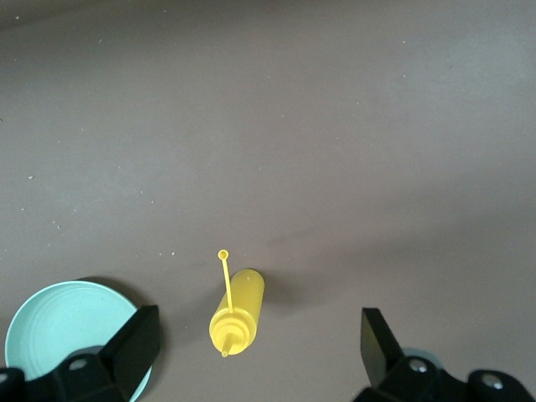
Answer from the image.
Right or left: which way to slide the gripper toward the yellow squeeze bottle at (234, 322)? Left
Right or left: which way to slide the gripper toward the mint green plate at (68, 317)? Left
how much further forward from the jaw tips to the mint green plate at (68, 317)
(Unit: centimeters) 30.0 centimeters
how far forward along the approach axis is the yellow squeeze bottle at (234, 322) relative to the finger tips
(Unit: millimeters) 160 millimeters
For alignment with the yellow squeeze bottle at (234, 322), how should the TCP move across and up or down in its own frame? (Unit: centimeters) Left: 3.9 centimeters, then down: 8.8 centimeters
